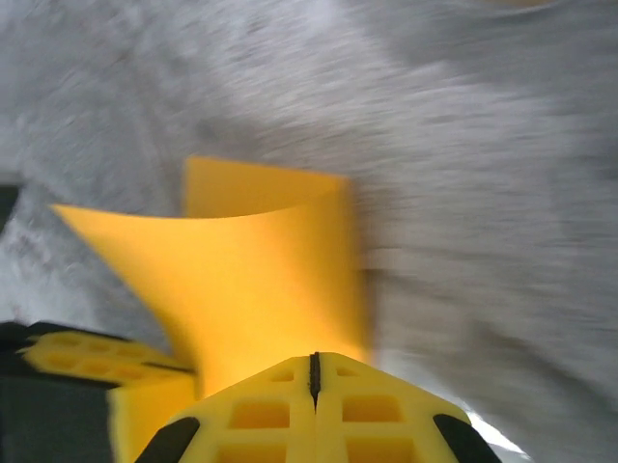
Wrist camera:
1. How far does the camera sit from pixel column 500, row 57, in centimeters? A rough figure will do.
It's about 8 centimetres away.
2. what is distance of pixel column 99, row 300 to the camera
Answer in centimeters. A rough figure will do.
The camera is 21 centimetres from pixel column 99, row 300.
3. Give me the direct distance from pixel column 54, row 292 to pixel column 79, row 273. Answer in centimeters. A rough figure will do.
They're about 5 centimetres apart.
